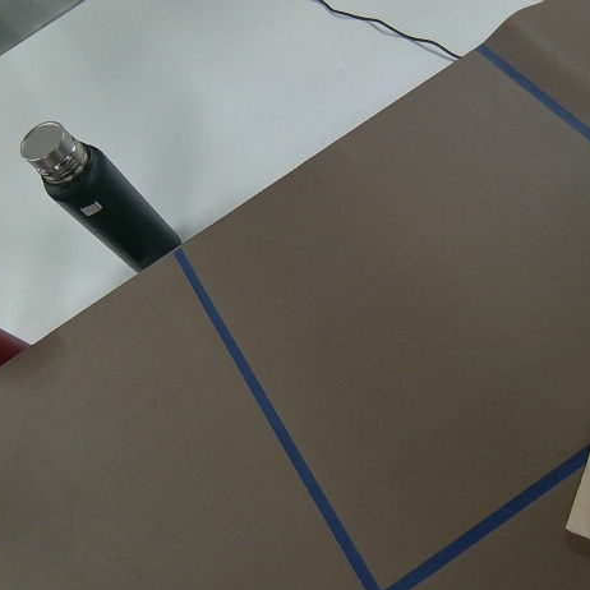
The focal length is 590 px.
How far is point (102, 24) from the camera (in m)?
1.019
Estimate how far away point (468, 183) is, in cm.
58.5
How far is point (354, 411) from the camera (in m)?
0.515
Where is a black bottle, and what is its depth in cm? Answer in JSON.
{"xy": [82, 179], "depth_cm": 60.4}
